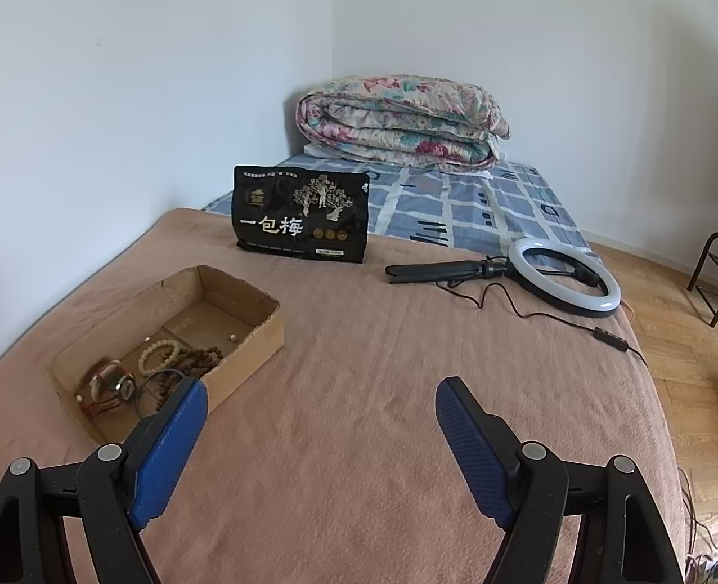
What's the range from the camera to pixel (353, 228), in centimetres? 55.2 centimetres.
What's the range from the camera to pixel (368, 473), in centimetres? 28.8 centimetres.
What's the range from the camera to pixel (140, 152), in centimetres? 56.2 centimetres.
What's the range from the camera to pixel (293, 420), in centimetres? 32.9 centimetres.
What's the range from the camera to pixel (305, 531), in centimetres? 23.7 centimetres.
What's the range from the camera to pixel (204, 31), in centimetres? 59.8 centimetres.
